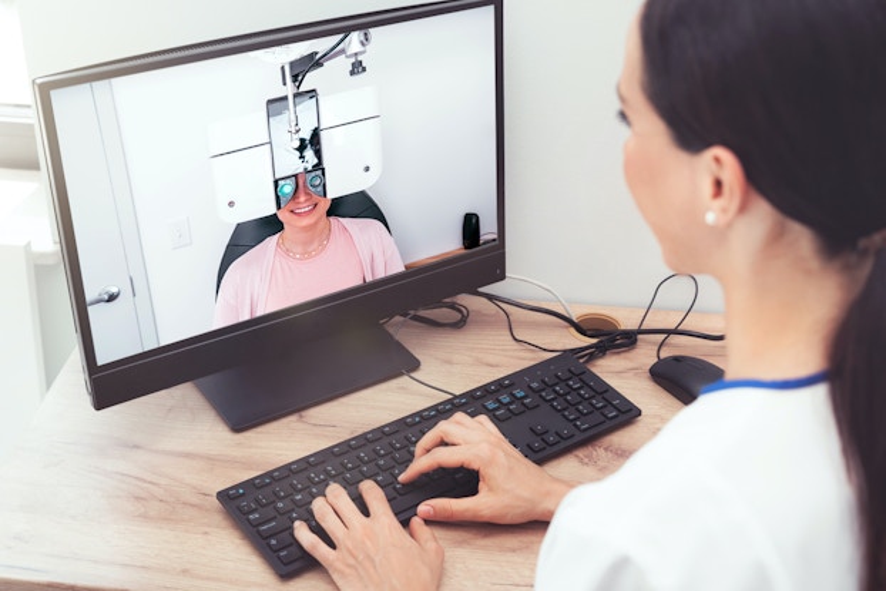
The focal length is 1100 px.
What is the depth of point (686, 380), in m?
1.35
